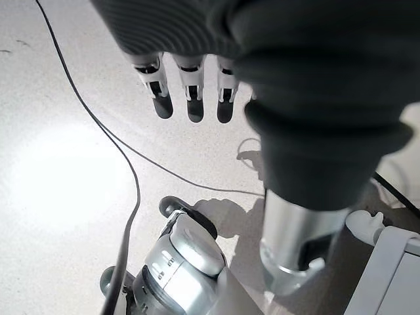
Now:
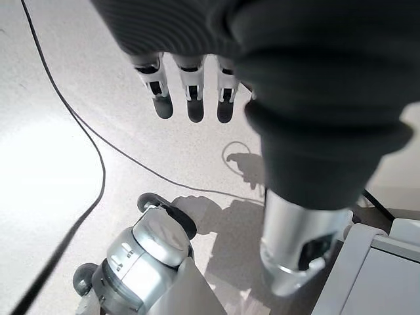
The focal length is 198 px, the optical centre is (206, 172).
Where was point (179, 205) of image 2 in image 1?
[200, 209]
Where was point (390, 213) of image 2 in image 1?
out of view
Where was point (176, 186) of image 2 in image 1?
[196, 187]
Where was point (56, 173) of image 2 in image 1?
[82, 180]
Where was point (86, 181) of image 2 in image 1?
[110, 186]
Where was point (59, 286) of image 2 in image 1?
[87, 289]
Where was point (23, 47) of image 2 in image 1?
[48, 59]
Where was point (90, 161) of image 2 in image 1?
[113, 167]
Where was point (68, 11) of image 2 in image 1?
[88, 22]
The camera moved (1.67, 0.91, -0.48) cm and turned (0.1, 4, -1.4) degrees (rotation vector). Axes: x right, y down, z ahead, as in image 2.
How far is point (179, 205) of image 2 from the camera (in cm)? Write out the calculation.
Match in image 1: (200, 209)
Lens distortion: small
Without the rotation = (200, 209) rotated by (-0.1, -4, 1.4) degrees = (185, 209)
Shift in x = 185 − 179 = 6 px, too small to triangulate
Depth ≈ 58.4 cm
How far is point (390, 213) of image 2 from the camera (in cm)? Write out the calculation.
Match in image 1: out of view, so can't triangulate
Depth ≈ 74.1 cm
